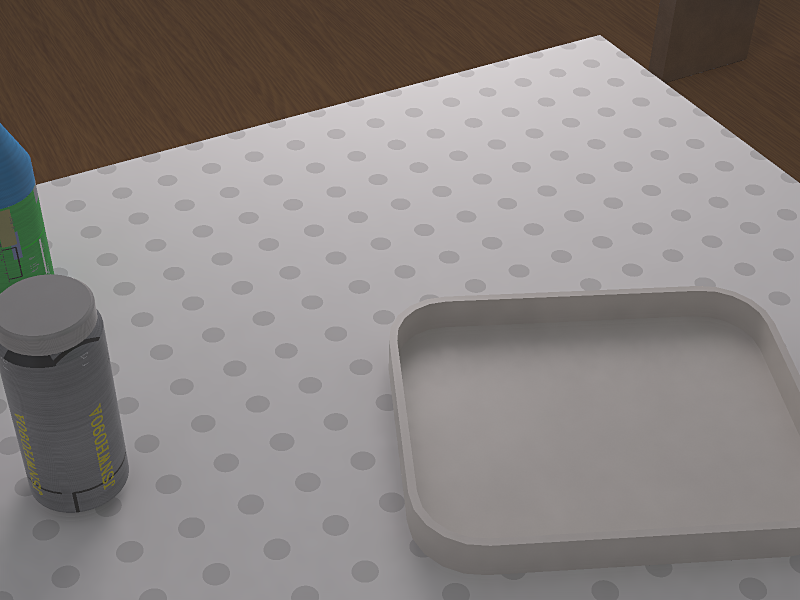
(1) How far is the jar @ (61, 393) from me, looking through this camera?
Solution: That's 708 mm.
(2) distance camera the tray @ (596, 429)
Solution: 840 mm.
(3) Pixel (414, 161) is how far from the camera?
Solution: Maybe 1086 mm.
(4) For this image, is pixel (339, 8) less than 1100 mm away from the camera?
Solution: No
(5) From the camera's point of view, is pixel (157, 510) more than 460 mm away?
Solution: Yes
